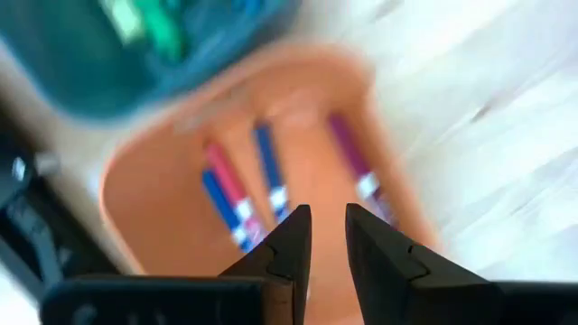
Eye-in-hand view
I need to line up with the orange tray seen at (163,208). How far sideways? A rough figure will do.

4 inches to the left.

